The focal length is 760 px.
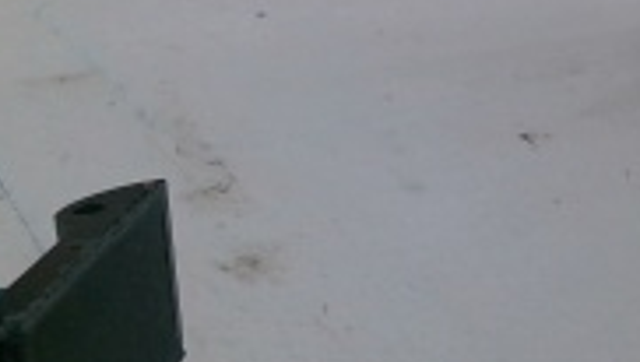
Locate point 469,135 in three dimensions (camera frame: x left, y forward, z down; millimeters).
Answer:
(-56, 279, -17)

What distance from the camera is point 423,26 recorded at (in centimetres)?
37.9

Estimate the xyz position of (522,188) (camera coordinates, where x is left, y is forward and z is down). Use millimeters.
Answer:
(-67, 247, 2)

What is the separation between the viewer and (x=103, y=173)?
0.24 meters

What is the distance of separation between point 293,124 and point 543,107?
4.12 inches

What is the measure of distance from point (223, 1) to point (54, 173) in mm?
176

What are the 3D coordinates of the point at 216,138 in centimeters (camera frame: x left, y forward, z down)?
(3.5, 26.6, -1.4)

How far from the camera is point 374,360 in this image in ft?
0.57

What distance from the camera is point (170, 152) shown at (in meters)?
0.26

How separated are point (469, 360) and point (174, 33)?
225mm

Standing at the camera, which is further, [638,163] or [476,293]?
[638,163]

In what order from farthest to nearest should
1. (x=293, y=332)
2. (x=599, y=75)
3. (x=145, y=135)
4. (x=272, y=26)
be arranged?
(x=272, y=26), (x=599, y=75), (x=145, y=135), (x=293, y=332)

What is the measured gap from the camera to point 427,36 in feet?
1.20

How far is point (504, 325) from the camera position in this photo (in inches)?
7.40

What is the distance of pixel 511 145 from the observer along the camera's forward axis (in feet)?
0.90

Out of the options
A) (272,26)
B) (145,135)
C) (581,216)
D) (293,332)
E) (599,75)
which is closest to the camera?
(293,332)

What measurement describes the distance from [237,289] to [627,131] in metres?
0.18

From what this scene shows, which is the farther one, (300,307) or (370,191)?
(370,191)

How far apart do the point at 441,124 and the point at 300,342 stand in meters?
0.13

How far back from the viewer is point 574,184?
0.828 ft

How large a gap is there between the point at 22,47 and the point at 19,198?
117 millimetres

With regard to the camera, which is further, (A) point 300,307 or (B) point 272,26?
(B) point 272,26

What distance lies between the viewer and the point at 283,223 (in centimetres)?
22.3
